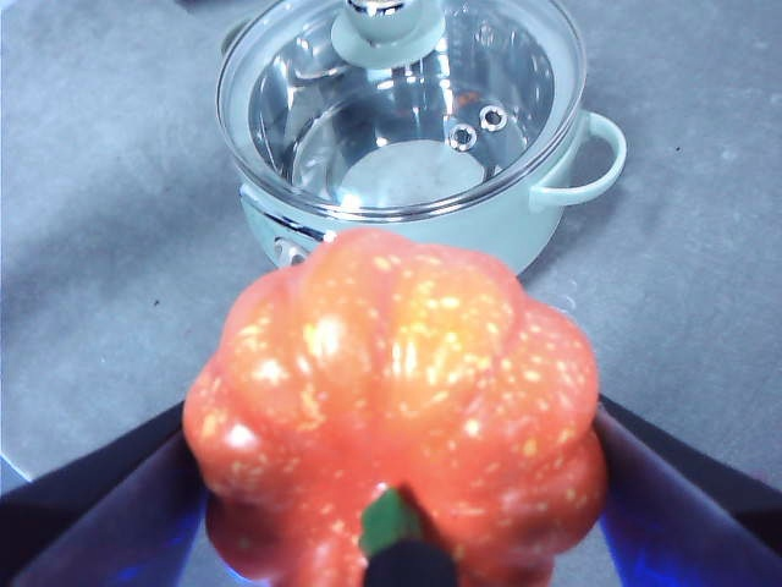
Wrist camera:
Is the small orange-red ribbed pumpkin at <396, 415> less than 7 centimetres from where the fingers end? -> Yes
